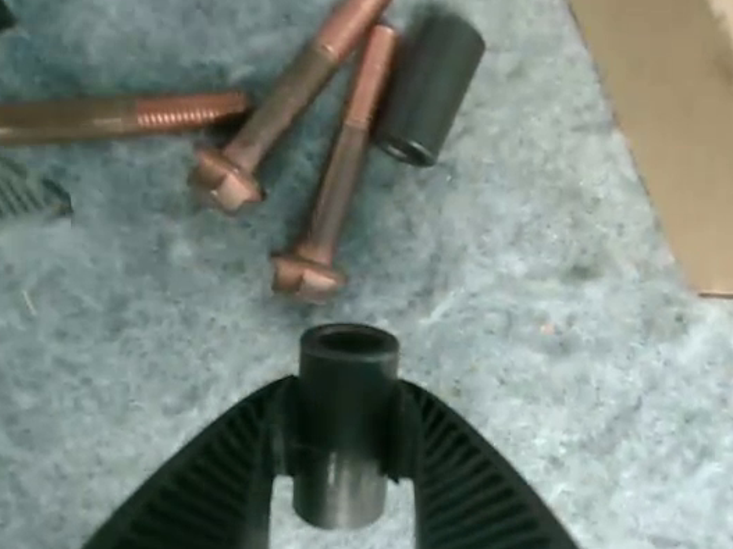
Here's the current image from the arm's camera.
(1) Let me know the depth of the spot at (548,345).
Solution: 17.5 centimetres
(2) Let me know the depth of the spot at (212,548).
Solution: 8.5 centimetres
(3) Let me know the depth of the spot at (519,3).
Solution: 17.9 centimetres
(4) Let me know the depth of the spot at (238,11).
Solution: 16.4 centimetres
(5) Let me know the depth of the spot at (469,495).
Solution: 9.5 centimetres
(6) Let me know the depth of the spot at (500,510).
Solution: 9.1 centimetres
